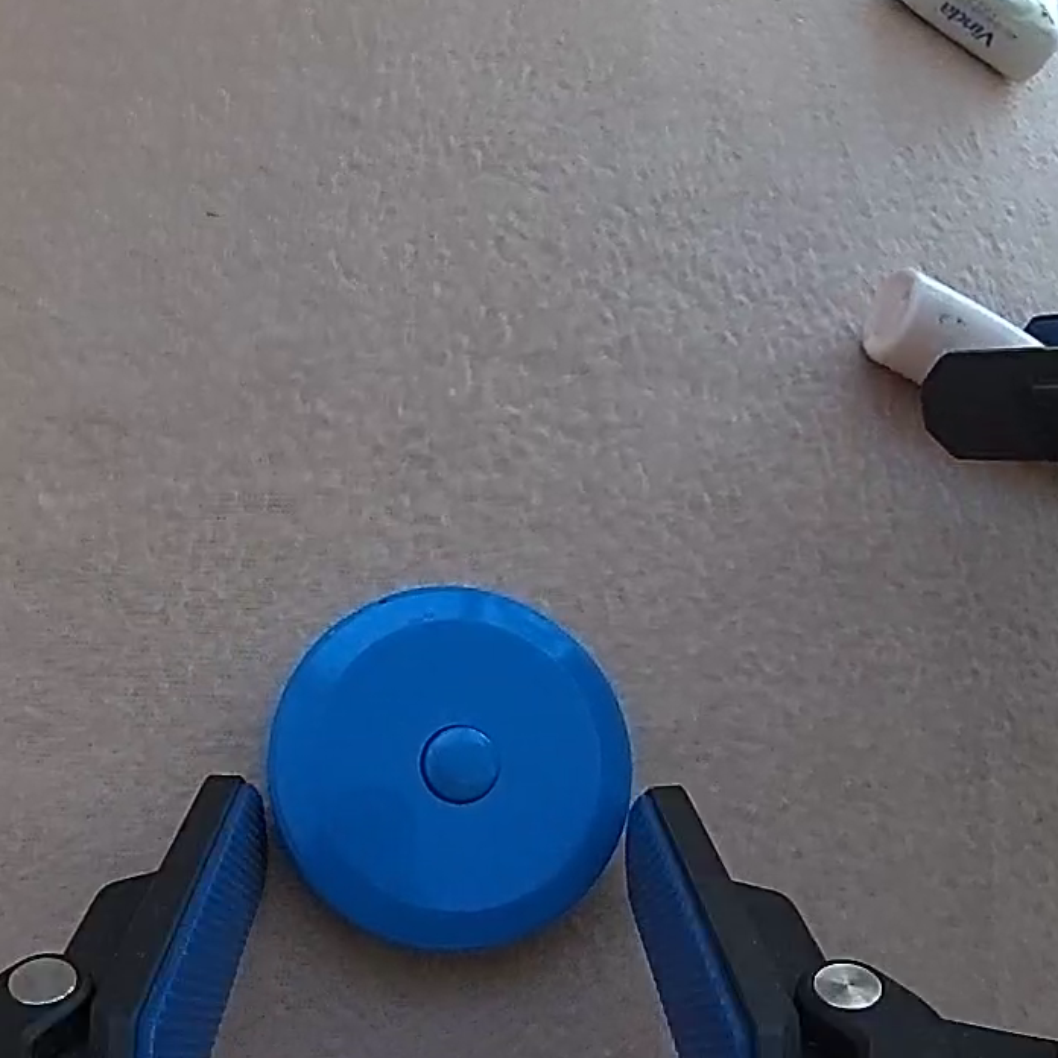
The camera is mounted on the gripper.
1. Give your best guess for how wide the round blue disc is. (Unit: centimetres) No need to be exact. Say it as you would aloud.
five centimetres
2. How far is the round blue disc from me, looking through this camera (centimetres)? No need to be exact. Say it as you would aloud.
twelve centimetres
